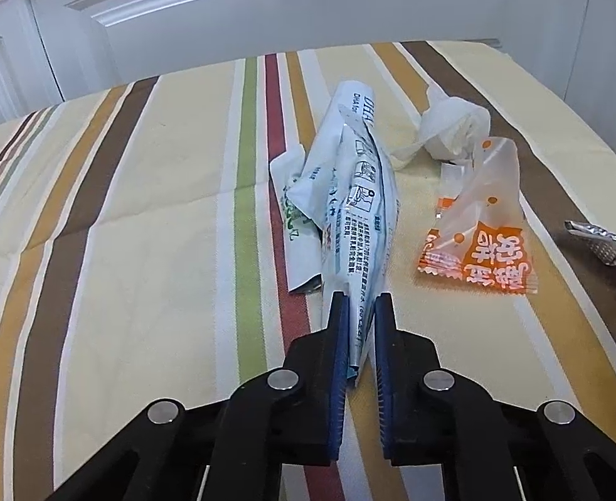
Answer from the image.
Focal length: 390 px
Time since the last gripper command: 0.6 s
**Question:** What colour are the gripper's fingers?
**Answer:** Black

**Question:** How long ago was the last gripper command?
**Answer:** 0.6 s

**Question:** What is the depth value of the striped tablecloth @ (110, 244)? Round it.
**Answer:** 21 cm

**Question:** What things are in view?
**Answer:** A black gripper, some crumpled packets and wrappers, a white wad and a striped cloth are in view.

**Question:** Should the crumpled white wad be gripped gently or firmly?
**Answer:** Gently

